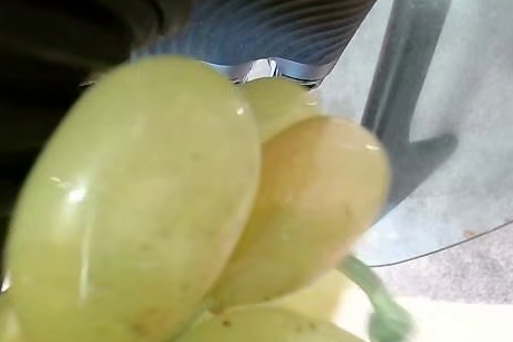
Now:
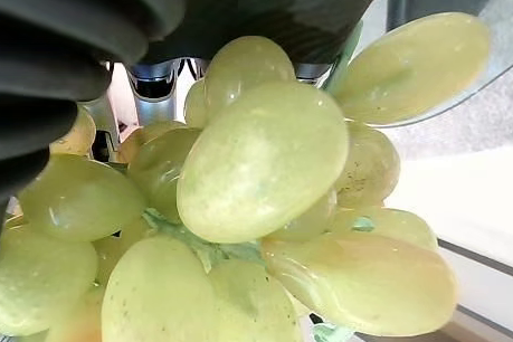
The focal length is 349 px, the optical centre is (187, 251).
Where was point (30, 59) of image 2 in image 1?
on the gripper
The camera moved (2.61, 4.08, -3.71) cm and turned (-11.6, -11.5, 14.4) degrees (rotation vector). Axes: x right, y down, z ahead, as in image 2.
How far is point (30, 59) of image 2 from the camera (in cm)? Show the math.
Same point in image 1: it moves with the camera, so can't triangulate
Estimated depth ~ 5.0 cm
